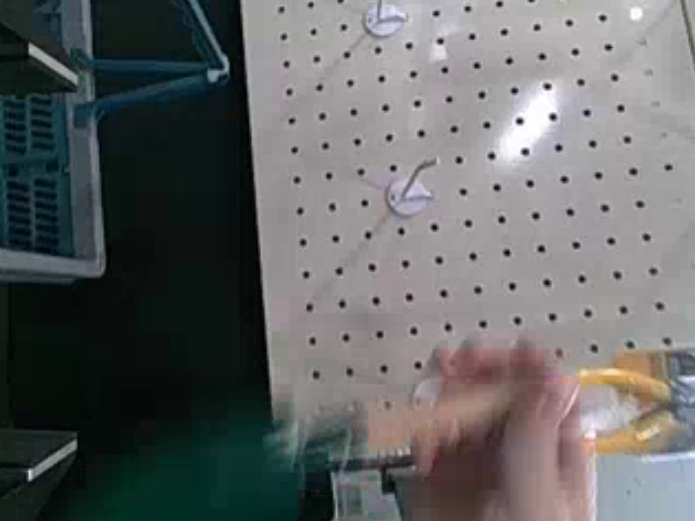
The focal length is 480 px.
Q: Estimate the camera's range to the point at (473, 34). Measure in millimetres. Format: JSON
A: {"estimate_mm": 449}
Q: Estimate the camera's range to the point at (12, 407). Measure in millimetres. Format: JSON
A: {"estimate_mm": 429}
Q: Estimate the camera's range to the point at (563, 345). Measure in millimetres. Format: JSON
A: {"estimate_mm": 407}
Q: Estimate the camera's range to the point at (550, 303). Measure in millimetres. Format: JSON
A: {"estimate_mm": 413}
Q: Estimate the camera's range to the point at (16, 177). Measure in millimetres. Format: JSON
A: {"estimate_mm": 349}
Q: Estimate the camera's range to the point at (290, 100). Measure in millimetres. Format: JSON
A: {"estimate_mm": 444}
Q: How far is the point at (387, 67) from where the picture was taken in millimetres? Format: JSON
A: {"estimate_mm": 446}
